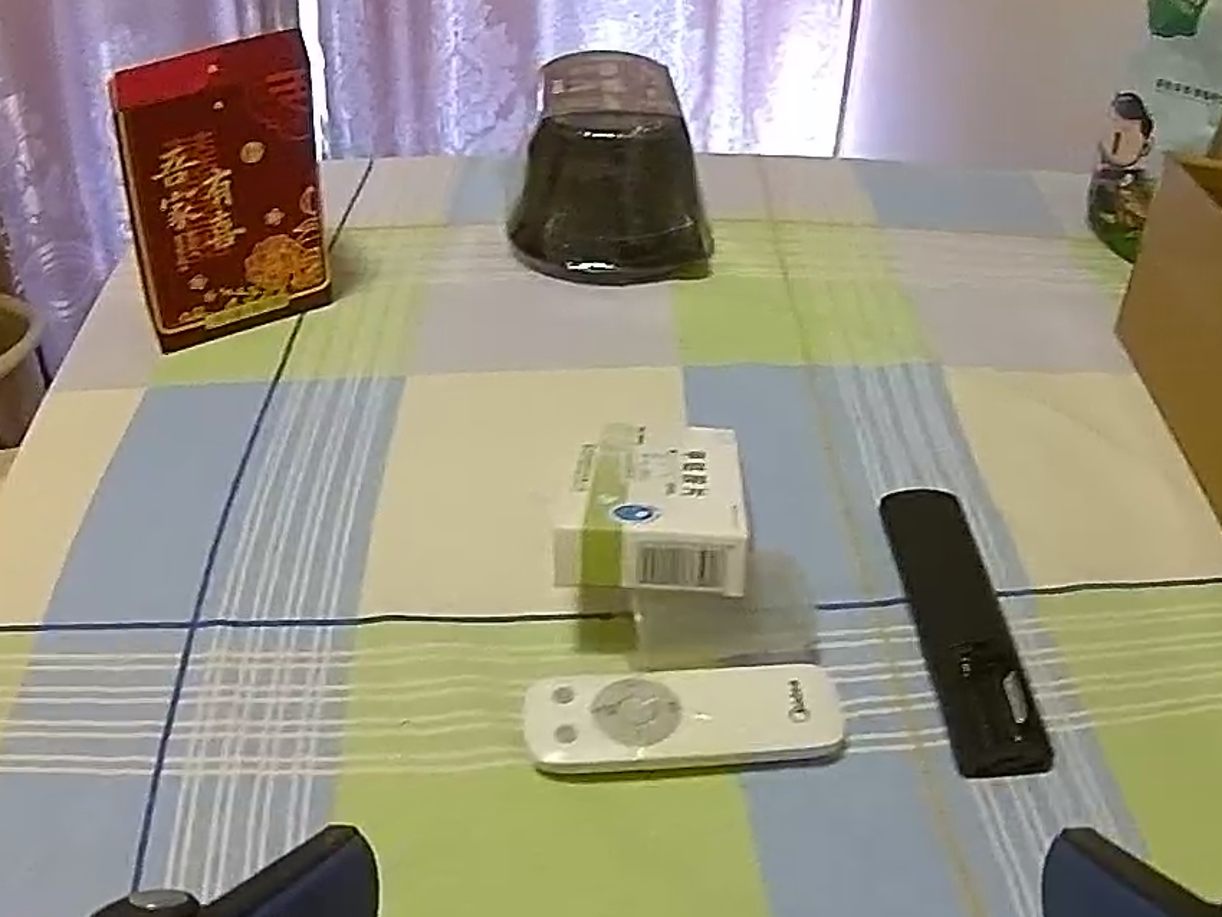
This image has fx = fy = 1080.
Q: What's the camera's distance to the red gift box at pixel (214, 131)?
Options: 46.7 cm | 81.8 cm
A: 46.7 cm
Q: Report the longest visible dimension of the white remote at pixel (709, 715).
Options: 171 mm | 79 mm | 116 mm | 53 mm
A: 116 mm
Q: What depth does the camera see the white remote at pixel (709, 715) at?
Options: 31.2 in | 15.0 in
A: 15.0 in
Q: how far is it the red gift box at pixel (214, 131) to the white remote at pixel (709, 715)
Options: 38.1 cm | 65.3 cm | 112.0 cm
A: 38.1 cm
